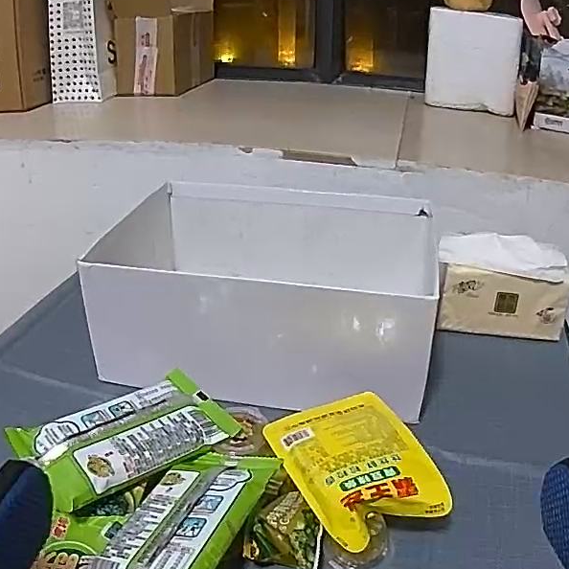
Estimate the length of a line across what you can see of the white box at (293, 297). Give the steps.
True size: about 28.0 cm
Edges: (79, 275), (435, 313)
Size in pixels = sqrt((435 - 79)^2 + (313 - 275)^2) = 358 px
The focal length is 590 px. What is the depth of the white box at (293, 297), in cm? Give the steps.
Distance = focal length * true size / size in pixels = 590 * 28.0 / 358 = 46.1 cm
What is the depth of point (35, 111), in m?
0.96
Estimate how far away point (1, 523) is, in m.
0.09
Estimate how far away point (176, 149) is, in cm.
73.5
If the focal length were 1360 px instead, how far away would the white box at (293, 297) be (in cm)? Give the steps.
Distance = focal length * true size / size in pixels = 1360 * 28.0 / 358 = 106.4 cm
